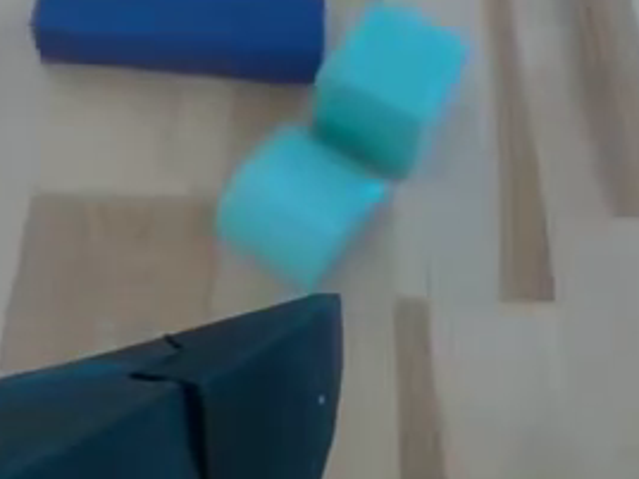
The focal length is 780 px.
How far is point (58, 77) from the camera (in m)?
0.21
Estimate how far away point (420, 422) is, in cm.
18.8
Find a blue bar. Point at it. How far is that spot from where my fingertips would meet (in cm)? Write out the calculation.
Where the fingertips would meet: pixel (500, 331), depth ~ 11.0 cm
Blue bar: pixel (180, 17), depth ~ 21.5 cm
Ahead = object depth - fingertip depth = 21.5 - 11.0 = 10.5 cm
Right of the fingertips ~ -7.9 cm
Down from the fingertips ~ -6.9 cm
Straight-line distance = sqrt(ahead**2 + right**2 + down**2) = sqrt(10.5**2 + (-7.9)**2 + (-6.9)**2) = 14.8 cm
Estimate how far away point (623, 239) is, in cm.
22.6
